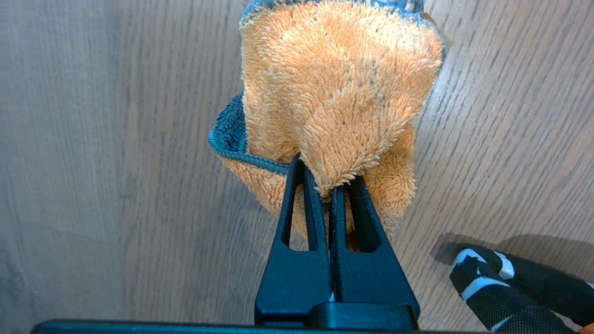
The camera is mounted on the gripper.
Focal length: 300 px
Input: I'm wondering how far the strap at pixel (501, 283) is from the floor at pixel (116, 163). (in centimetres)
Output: I'd say 34.9 cm.
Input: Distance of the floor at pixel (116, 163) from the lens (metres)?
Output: Approximately 0.295 m.
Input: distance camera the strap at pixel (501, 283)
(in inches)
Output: 8.6 in or so.
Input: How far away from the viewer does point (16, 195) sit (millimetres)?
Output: It's roughly 327 mm from the lens.
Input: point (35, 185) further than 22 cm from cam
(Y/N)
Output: Y.
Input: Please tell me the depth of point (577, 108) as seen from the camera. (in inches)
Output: I'd say 8.9 in.
